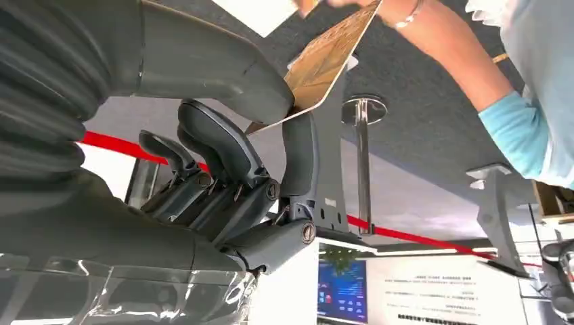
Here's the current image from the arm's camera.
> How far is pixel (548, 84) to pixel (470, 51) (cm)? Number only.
14.2
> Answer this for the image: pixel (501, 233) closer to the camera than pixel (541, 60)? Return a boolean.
False
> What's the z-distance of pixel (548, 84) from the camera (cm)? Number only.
51.8
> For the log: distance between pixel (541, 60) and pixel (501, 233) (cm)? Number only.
280.2
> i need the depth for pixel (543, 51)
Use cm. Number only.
53.4
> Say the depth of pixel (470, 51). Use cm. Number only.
55.7
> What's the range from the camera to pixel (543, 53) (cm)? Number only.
53.3
